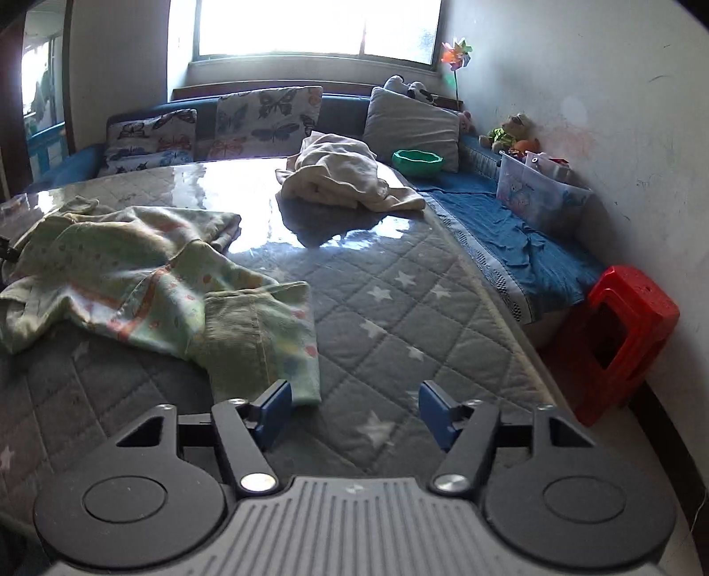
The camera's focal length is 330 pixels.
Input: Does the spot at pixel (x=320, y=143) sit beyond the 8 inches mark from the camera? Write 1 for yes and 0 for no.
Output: 1
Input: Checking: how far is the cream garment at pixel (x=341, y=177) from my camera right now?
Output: The estimated depth of the cream garment at pixel (x=341, y=177) from the camera is 16.8 inches.
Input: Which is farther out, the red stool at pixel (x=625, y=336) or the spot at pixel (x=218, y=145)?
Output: Between the red stool at pixel (x=625, y=336) and the spot at pixel (x=218, y=145), the more distant from the lens is the spot at pixel (x=218, y=145).
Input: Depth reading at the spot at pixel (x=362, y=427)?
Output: The depth of the spot at pixel (x=362, y=427) is 7.8 inches.
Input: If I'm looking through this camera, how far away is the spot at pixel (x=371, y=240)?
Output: The distance between the lens and the spot at pixel (x=371, y=240) is 14.9 inches.
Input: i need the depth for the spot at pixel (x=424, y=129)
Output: The camera is separated from the spot at pixel (x=424, y=129) by 66.8 inches.
